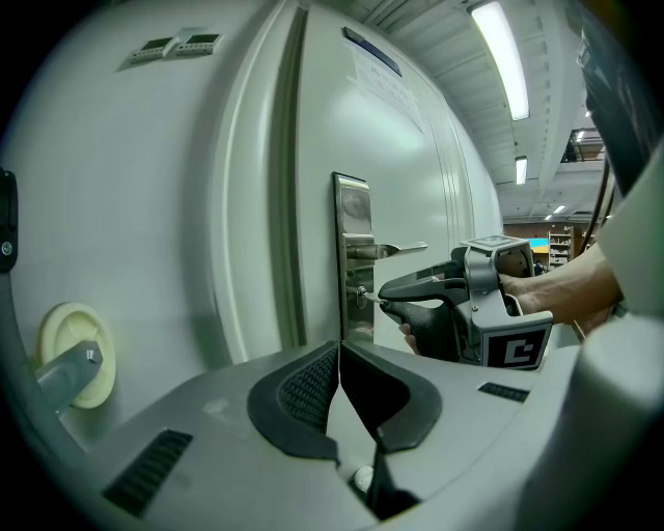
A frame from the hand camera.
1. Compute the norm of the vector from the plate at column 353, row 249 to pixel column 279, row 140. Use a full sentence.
The distance separating the plate at column 353, row 249 and pixel column 279, row 140 is roughly 19.4 centimeters.
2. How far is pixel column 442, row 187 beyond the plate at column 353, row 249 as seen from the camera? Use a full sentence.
The depth of pixel column 442, row 187 exceeds that of the plate at column 353, row 249 by 24.0 centimeters.
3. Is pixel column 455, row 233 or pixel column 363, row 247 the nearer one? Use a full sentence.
Of pixel column 455, row 233 and pixel column 363, row 247, the shallower in depth is pixel column 363, row 247.
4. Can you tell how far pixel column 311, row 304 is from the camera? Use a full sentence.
Pixel column 311, row 304 is at a depth of 21.2 centimeters.
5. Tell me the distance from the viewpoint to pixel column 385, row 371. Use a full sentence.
The distance from the camera to pixel column 385, row 371 comes out to 6.5 centimeters.
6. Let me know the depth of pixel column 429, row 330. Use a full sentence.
The distance between the lens and pixel column 429, row 330 is 16.2 centimeters.
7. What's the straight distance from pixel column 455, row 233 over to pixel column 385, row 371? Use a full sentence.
As the crow flies, pixel column 455, row 233 to pixel column 385, row 371 is 70.9 centimeters.
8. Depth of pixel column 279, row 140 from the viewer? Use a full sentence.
The camera sees pixel column 279, row 140 at a depth of 18.1 centimeters.
